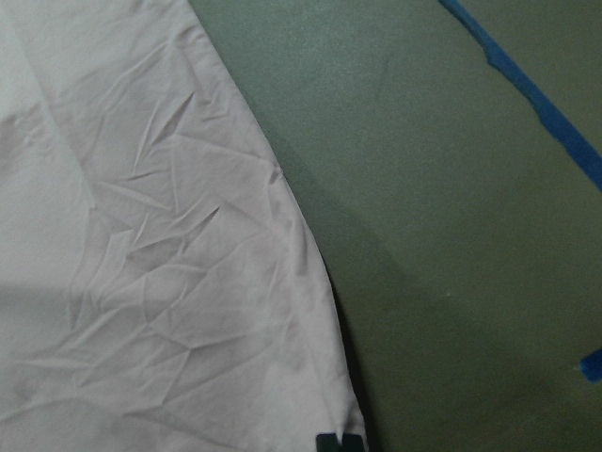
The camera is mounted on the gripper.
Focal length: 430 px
viewer distance to the spot at pixel (102, 98) = 28 cm
the spot at pixel (525, 64) camera distance = 22 cm
true distance the spot at pixel (267, 269) to the spot at pixel (390, 238) = 7 cm
camera-to-spot at pixel (390, 238) distance = 22 cm
